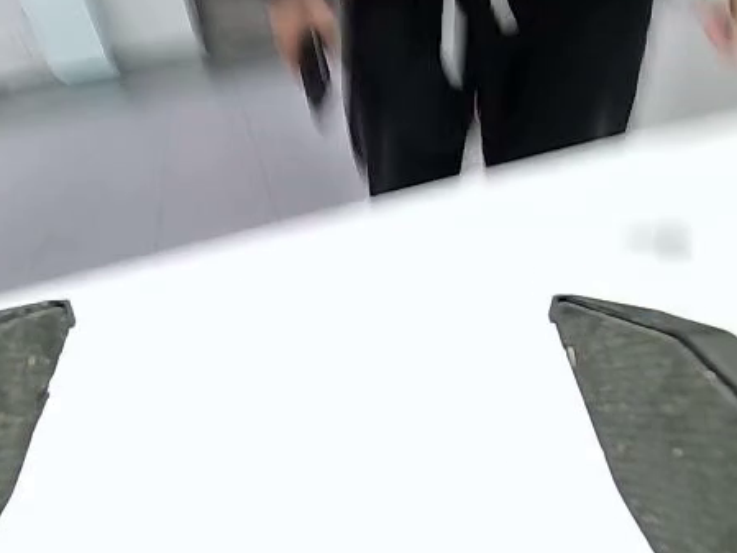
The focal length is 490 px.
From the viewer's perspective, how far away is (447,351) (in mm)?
349

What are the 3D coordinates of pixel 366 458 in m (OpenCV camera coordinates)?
(-0.001, 0.106, 0.282)

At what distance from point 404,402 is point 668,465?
0.25m

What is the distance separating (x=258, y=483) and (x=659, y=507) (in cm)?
24.7

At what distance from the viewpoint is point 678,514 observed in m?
0.07

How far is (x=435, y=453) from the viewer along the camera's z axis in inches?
10.96

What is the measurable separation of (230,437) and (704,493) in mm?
288

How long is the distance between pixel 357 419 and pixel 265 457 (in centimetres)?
6.0

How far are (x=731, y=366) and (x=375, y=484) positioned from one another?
0.23 meters

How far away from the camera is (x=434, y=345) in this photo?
35.7 centimetres

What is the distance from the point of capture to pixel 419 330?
0.37 meters

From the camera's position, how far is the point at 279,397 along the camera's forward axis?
0.33 metres

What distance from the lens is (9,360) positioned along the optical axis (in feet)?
0.25

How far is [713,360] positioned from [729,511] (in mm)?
17

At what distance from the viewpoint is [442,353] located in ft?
1.14

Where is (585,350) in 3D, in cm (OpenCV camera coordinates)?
(3.8, 1.3, 8.8)

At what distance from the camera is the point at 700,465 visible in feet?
0.20

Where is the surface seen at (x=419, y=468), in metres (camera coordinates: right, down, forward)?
(0.028, 0.107, 0.272)
